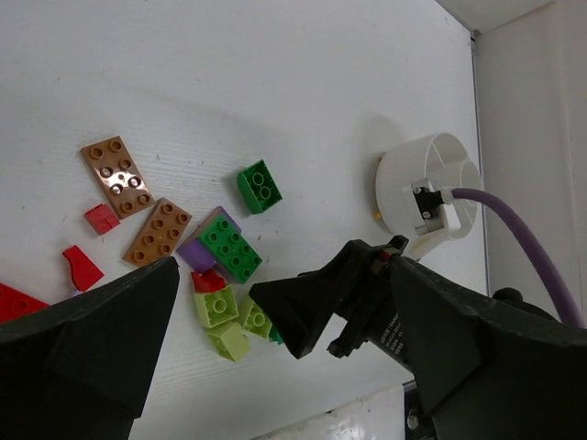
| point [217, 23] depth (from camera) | 0.377 m |
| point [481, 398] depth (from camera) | 0.078 m |
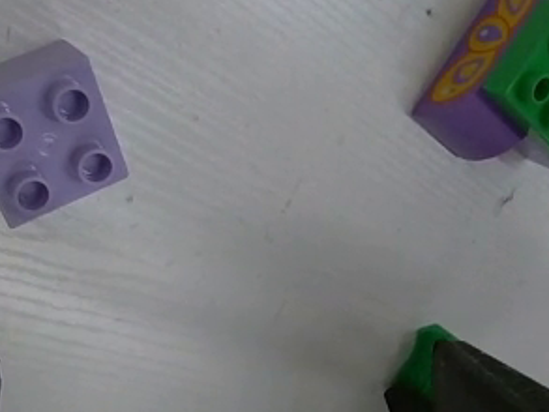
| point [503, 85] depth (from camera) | 0.220 m |
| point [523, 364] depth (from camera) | 0.335 m |
